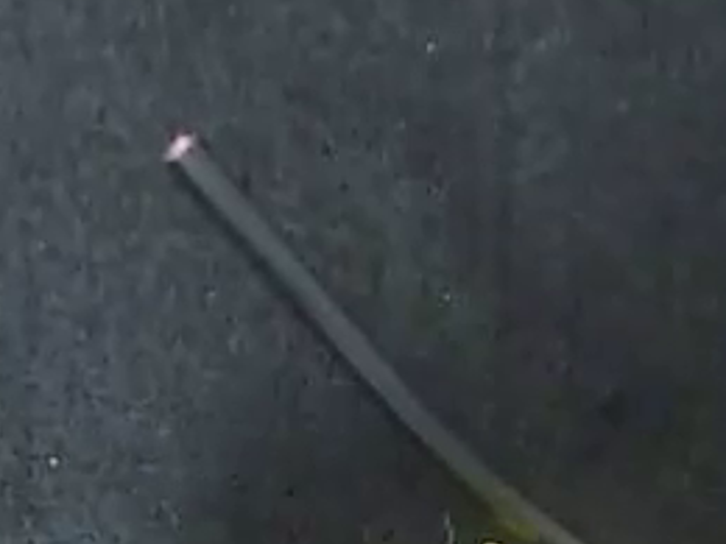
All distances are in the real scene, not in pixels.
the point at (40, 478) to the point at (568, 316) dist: 6.3 cm
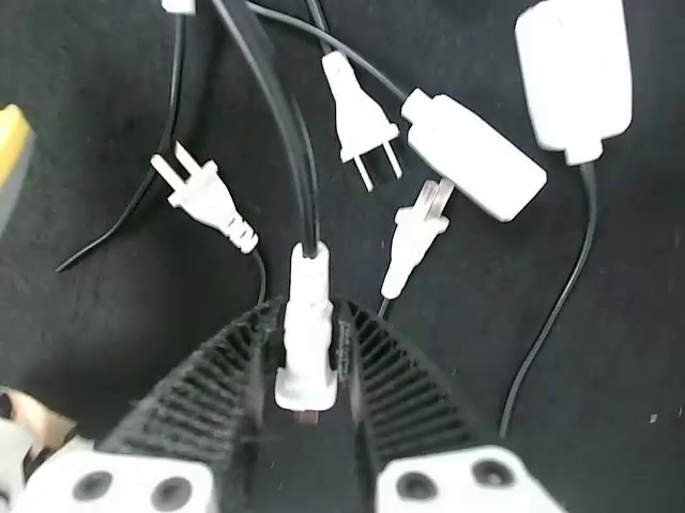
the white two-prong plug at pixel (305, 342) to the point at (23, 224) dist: 17.4 cm
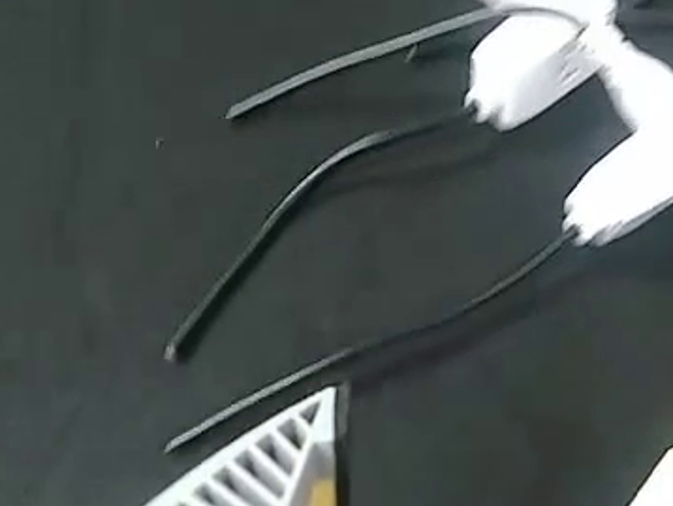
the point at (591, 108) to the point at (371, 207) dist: 8.4 cm
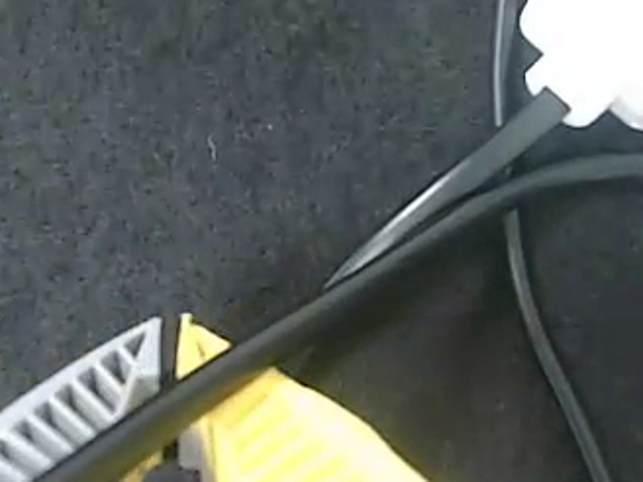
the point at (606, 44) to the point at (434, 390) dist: 5.7 cm
